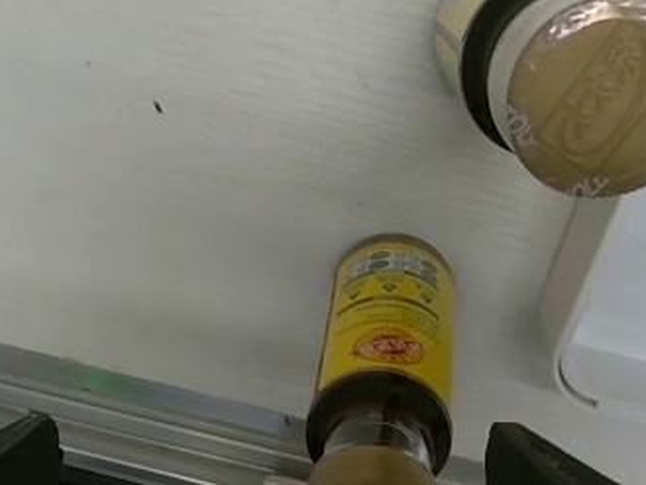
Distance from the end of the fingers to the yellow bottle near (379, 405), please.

4.1 centimeters

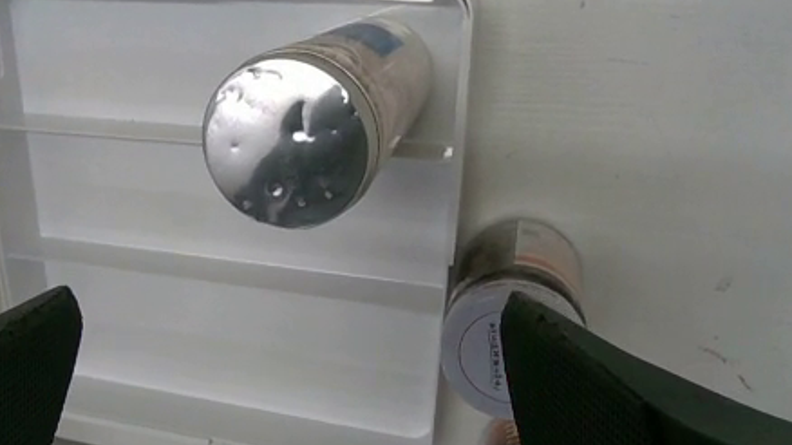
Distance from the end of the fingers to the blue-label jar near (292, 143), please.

8.8 centimeters

